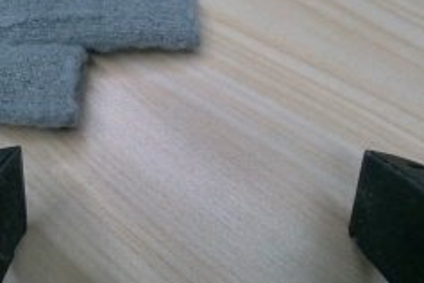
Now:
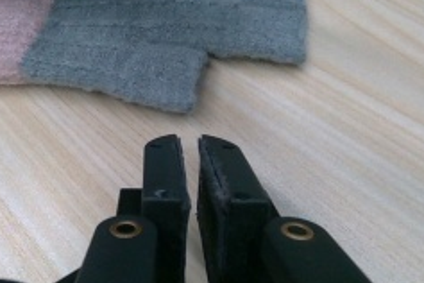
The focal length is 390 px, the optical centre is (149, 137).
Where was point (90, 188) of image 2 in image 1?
out of view
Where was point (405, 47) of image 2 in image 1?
out of view
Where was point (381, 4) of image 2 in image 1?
out of view
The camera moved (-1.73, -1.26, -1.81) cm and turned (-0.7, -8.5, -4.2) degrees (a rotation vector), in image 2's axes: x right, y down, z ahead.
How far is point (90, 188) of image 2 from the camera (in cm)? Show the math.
Match in image 1: out of view, so can't triangulate
Estimated depth ≈ 13.3 cm
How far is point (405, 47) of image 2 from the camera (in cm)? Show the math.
Match in image 1: out of view, so can't triangulate
Estimated depth ≈ 14.8 cm
